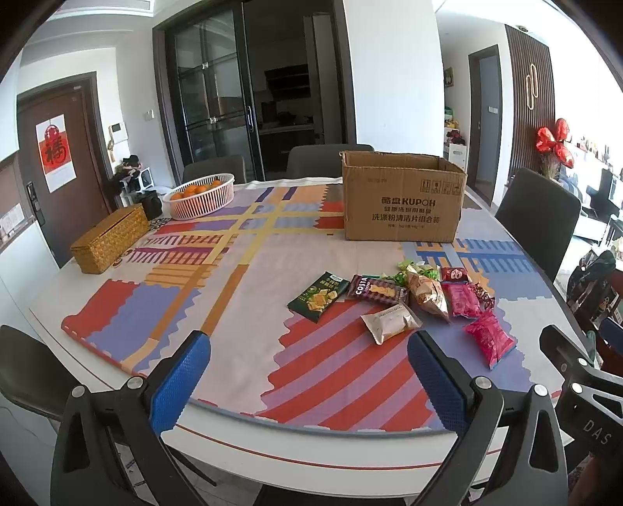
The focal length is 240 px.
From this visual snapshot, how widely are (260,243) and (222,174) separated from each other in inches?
17.91

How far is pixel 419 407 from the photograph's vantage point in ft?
0.639

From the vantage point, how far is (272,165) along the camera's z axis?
3509mm

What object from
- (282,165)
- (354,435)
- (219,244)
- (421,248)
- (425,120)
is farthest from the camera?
(282,165)

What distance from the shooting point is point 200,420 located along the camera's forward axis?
0.202 meters

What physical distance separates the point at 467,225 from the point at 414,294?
0.340 meters

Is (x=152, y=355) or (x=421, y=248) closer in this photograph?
(x=152, y=355)

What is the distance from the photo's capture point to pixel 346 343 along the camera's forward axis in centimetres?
27.9

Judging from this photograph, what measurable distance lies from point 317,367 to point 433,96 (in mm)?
1652

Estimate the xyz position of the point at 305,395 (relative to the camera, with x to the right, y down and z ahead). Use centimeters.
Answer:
(-0.3, 13.8, 22.6)

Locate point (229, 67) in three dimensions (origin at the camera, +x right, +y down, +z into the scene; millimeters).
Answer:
(-596, -1489, 1269)

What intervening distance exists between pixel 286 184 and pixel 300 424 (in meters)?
0.764

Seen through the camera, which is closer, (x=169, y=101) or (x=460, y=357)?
(x=460, y=357)

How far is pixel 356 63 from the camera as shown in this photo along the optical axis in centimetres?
106.9

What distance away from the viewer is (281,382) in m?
0.242

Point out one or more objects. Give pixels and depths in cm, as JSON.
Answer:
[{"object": "green packet", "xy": [318, 296], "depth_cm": 33.5}, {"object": "dark Costa packet", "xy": [377, 289], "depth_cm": 33.1}, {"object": "table", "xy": [304, 448], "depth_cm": 17.9}, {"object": "woven box", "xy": [110, 244], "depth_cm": 49.9}, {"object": "beige packet", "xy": [390, 322], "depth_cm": 26.7}, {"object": "open cardboard box", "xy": [403, 197], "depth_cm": 38.8}]

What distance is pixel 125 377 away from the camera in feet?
0.773

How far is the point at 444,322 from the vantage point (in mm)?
280
